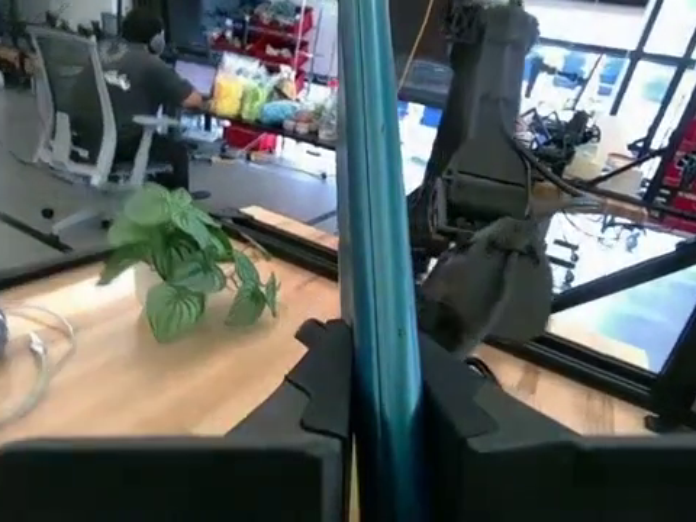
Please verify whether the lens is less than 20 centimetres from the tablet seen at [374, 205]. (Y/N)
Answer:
Y
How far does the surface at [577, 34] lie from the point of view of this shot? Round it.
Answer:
Approximately 295 centimetres.
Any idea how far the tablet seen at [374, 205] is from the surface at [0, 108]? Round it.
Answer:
515 centimetres
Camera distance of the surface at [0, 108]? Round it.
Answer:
I'd estimate 400 centimetres.
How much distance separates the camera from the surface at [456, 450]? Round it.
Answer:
Depth: 6 centimetres.
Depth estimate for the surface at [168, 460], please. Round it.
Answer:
It's about 3 centimetres away.
